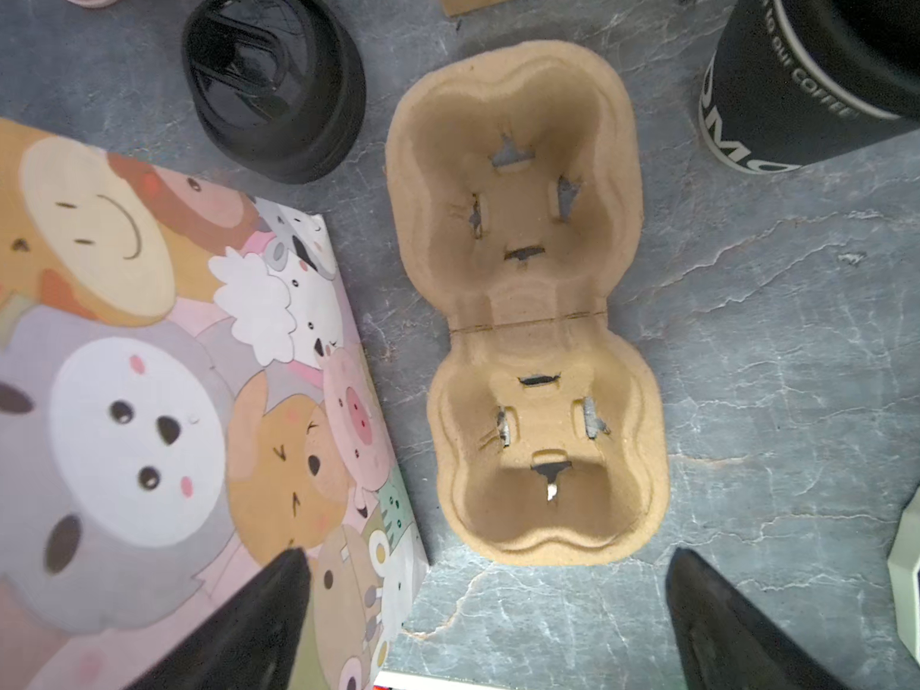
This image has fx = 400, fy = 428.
For the fingertips to be even with the brown pulp cup carrier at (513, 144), the arm must advance 16.1 cm.
Getting the TCP in line with the brown pulp cup carrier takes 1.3 cm right and 8.3 cm up.
